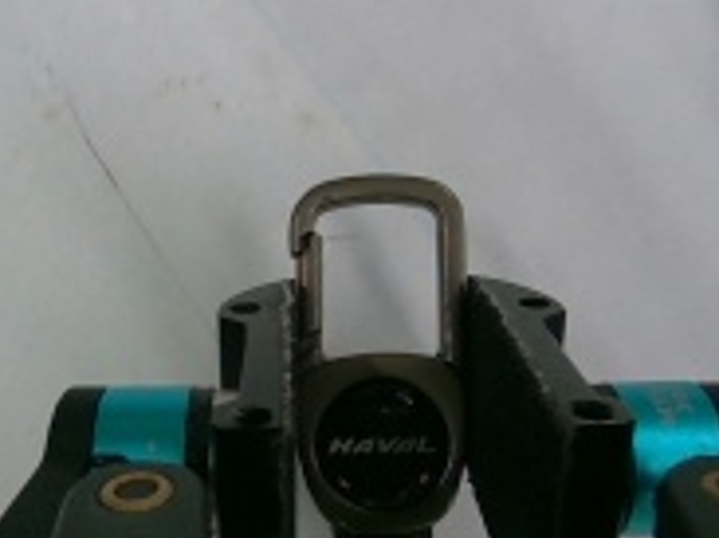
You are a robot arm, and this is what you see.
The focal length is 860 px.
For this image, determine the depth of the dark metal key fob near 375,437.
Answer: 85 millimetres
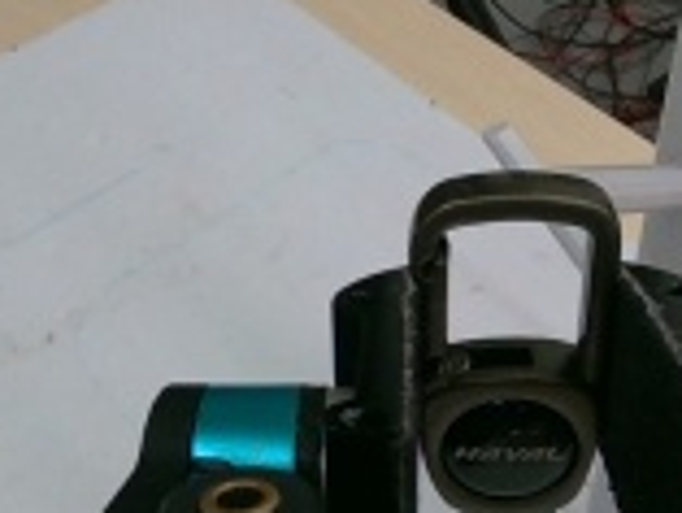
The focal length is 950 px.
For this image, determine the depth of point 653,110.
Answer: 1490 millimetres
